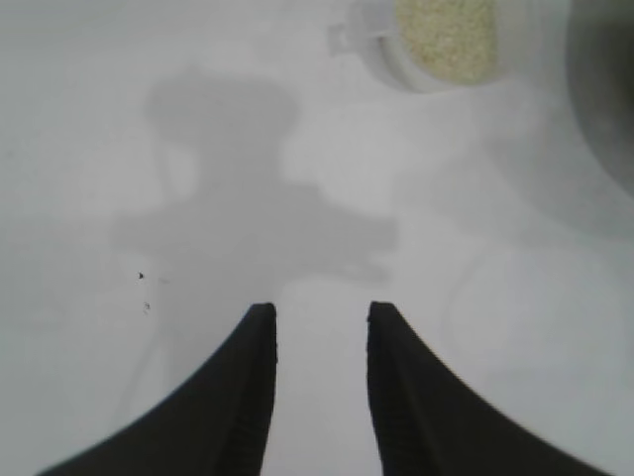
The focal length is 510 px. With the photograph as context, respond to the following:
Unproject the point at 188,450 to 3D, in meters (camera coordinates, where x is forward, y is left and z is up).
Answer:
(0.064, 0.017, -0.028)

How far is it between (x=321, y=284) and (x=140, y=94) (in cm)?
15.6

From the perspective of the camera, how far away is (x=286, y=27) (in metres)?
0.296

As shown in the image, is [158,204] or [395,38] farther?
[158,204]

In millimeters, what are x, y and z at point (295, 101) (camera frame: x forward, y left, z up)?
(303, 16, 73)

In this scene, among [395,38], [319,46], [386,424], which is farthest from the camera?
[319,46]

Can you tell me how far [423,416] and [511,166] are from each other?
26.6 cm

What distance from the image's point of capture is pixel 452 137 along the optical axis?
0.309 m

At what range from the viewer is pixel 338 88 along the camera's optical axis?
11.90 inches

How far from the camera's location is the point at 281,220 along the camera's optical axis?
31.5cm

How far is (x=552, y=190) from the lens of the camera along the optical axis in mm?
315

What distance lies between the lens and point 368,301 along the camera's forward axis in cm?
32.4

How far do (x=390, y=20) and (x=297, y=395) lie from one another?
0.232 meters

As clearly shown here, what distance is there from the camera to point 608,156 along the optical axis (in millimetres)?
312

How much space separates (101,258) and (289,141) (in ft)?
0.447

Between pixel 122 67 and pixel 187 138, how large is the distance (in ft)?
0.175

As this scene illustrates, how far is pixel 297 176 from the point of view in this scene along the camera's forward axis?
310 mm

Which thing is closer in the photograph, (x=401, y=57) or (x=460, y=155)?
(x=401, y=57)

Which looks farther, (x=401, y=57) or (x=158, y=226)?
(x=158, y=226)

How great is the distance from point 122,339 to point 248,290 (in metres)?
0.086

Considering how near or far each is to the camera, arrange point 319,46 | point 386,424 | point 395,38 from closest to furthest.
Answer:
point 386,424 → point 395,38 → point 319,46

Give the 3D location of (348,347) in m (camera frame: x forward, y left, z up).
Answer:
(0.329, -0.016, -0.079)

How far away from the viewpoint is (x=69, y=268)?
31.7 centimetres
